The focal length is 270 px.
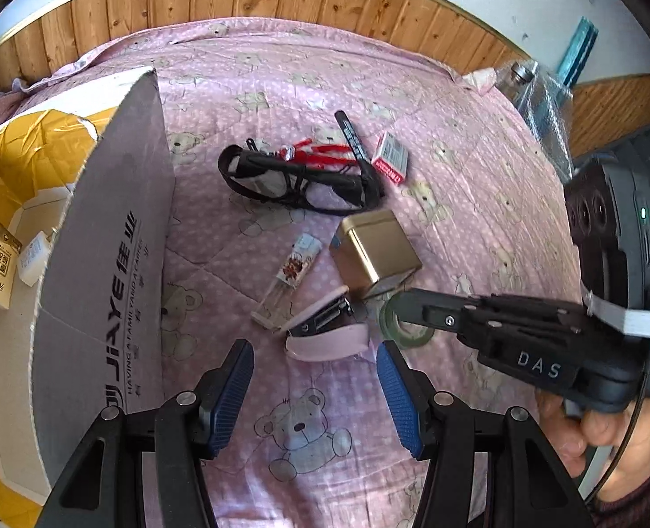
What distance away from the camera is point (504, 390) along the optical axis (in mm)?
201

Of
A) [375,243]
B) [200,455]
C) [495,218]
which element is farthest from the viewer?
[495,218]

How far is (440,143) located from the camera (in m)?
0.360

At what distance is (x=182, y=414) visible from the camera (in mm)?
62

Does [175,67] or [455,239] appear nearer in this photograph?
[455,239]

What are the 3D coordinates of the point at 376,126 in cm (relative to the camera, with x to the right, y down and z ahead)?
(7.2, -18.9, 33.8)

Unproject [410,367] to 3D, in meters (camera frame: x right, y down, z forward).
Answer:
(0.068, 0.081, 0.197)

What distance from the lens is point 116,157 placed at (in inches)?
3.84

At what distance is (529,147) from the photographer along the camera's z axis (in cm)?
51.4

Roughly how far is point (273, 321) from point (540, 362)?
0.542 feet

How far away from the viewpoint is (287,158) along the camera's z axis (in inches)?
10.02

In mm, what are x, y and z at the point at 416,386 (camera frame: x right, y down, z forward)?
(30, 40, 80)

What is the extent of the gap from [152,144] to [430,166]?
318mm

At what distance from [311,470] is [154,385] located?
11.6 cm

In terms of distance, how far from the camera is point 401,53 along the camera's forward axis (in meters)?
0.515

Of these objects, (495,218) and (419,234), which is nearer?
(419,234)

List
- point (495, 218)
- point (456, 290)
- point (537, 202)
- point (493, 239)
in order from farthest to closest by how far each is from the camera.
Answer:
1. point (537, 202)
2. point (495, 218)
3. point (493, 239)
4. point (456, 290)

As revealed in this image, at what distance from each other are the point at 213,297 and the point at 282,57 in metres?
0.464

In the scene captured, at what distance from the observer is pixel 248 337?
0.586 feet

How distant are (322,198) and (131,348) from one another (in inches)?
7.98

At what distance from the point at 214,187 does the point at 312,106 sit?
0.625ft

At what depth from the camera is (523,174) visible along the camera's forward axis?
41.8 cm

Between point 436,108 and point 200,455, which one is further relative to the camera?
point 436,108
